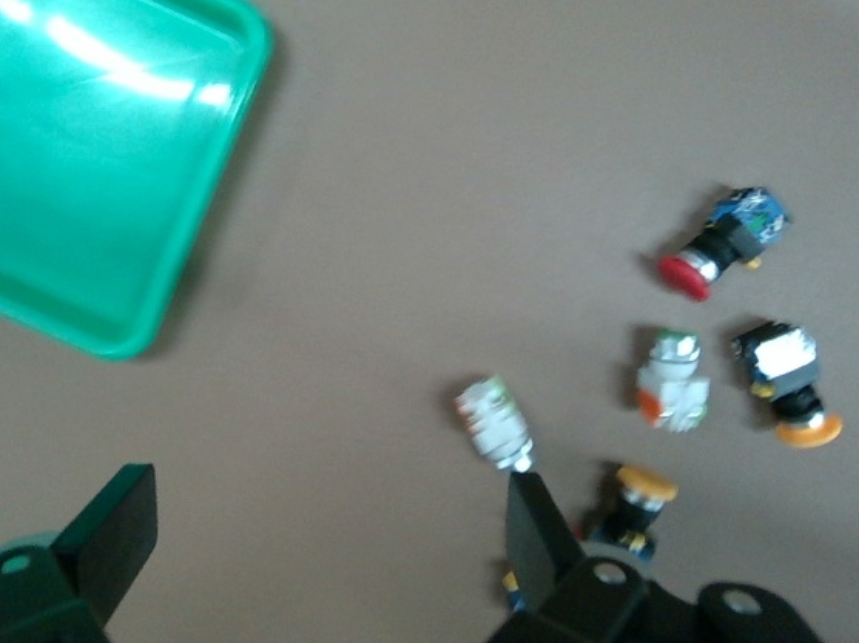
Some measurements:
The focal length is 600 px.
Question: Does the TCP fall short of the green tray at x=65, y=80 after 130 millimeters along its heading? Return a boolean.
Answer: true

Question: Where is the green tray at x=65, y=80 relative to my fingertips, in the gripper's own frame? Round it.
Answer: It's 0.19 meters to the left, 0.17 meters up and 0.25 meters forward.

